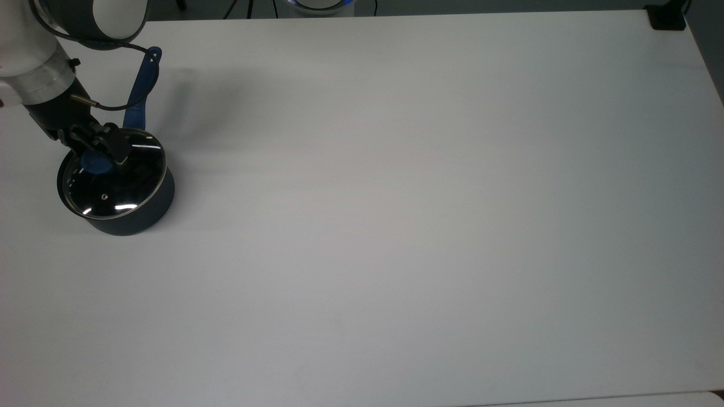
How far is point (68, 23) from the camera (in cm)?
54.1
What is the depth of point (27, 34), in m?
0.573
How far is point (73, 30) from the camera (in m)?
0.548
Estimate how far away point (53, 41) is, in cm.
61.3
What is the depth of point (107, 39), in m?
0.566
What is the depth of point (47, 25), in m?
0.608
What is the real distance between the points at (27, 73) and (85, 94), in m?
0.096
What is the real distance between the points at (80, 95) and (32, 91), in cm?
6.5
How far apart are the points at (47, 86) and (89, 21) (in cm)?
13.1
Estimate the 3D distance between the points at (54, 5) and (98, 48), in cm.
6.0
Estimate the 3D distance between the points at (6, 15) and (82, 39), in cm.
7.8
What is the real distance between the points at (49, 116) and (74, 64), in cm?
7.6
